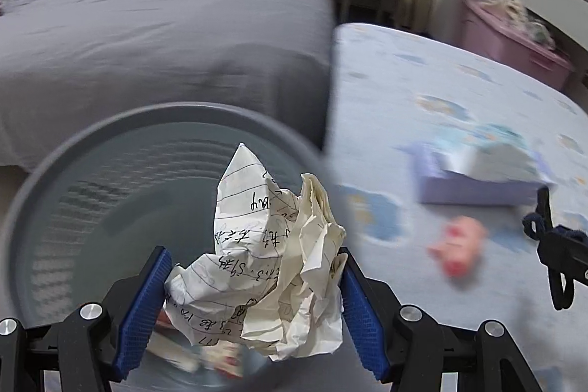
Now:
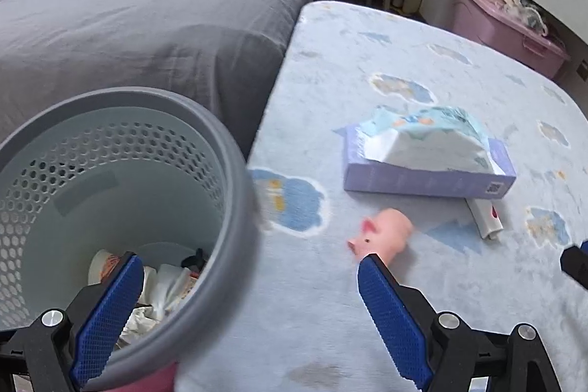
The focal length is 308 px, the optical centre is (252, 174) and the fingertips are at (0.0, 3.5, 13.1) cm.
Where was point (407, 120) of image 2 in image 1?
[474, 136]
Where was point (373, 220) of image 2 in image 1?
[459, 227]
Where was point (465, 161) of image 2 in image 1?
[519, 172]
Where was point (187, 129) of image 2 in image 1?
[260, 146]
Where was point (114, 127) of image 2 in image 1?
[174, 143]
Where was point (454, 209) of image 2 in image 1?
[503, 215]
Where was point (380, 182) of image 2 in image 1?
[447, 194]
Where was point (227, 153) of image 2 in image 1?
[314, 168]
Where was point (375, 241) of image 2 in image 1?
[464, 246]
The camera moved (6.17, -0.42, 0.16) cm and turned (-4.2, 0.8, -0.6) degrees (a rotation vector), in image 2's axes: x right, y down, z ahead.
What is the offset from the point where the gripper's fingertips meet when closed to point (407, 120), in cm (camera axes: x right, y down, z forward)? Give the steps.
Same point in image 1: (474, 136)
Lens distortion: too large to triangulate
Estimated depth ≈ 18.1 cm
Right of the camera ≈ 10.1 cm
Down from the camera ≈ -3.5 cm
Offset = (right, down, depth) − fingertips = (10.1, -3.5, 18.1) − (0.0, 3.5, 13.1) = (10.1, -7.0, 5.0) cm
If I closed now, would that point be between the fingertips? no
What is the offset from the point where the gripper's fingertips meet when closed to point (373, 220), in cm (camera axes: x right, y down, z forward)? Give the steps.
Same point in image 1: (459, 227)
Lens distortion: too large to triangulate
Estimated depth ≈ 18.5 cm
Right of the camera ≈ 7.7 cm
Down from the camera ≈ 3.0 cm
Offset = (right, down, depth) − fingertips = (7.7, 3.0, 18.5) − (0.0, 3.5, 13.1) = (7.7, -0.5, 5.4) cm
If I closed now, would that point be between the fingertips? no
